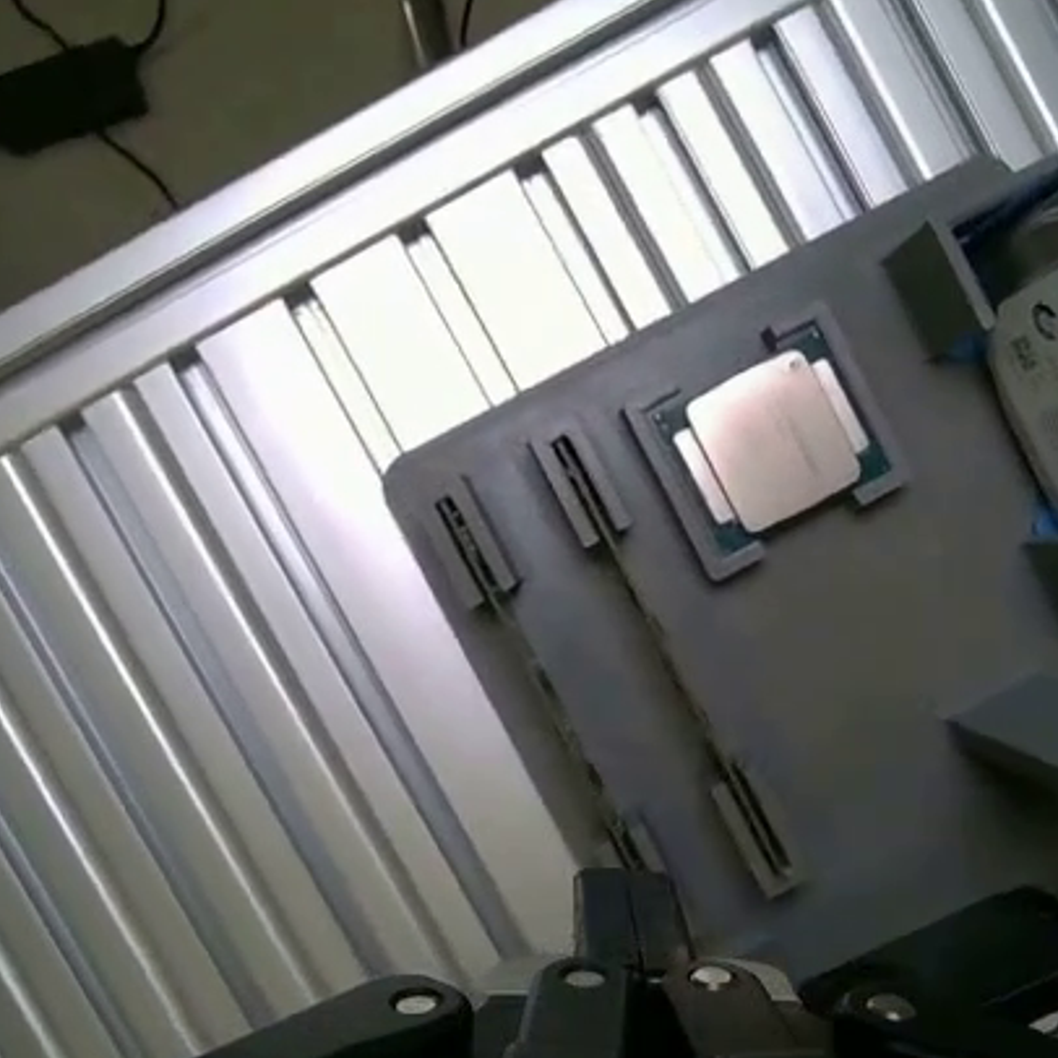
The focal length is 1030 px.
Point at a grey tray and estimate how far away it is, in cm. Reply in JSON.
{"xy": [934, 652], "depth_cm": 30.3}
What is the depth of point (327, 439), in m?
0.312
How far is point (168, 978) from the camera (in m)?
0.317
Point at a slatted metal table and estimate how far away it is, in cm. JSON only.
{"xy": [100, 702], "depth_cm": 31.6}
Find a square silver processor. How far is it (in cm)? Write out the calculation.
Pixel: (772, 452)
Edges: (695, 484), (848, 404)
Size in the image = sqrt((848 - 695)**2 + (484 - 404)**2) = 173 px
Real size ~ 4.9 cm
Depth = focal length * real size / size in the image = 1030 * 4.9 / 173 = 29.2 cm
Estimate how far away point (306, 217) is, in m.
0.316
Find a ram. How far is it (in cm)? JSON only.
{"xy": [671, 657], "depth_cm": 30.2}
